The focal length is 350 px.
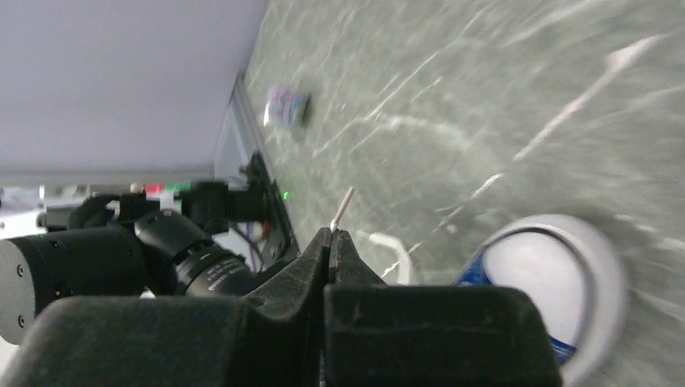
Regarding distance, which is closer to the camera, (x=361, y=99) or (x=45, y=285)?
(x=45, y=285)

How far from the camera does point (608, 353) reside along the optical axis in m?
0.206

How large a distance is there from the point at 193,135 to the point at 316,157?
463 millimetres

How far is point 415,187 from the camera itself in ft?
1.080

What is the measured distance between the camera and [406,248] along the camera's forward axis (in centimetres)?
34.3

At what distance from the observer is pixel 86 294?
0.195 metres

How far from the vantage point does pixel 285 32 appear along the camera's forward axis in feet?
1.799

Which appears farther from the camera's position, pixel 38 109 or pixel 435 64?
pixel 38 109

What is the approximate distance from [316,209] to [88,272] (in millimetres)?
305

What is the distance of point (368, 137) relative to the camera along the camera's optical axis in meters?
0.386

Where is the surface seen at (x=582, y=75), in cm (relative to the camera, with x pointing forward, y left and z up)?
(21.3, -14.3, 7.2)

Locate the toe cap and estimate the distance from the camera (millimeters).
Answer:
(549,282), 192 millimeters

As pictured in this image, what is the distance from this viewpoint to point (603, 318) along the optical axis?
7.23 inches

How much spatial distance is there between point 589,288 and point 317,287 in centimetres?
16.6

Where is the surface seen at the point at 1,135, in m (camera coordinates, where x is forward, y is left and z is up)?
(0.629, 0.630, 0.103)

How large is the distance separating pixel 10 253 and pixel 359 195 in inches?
11.47

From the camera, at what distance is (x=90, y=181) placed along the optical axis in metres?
0.779

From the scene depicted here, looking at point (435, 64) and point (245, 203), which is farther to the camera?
point (245, 203)
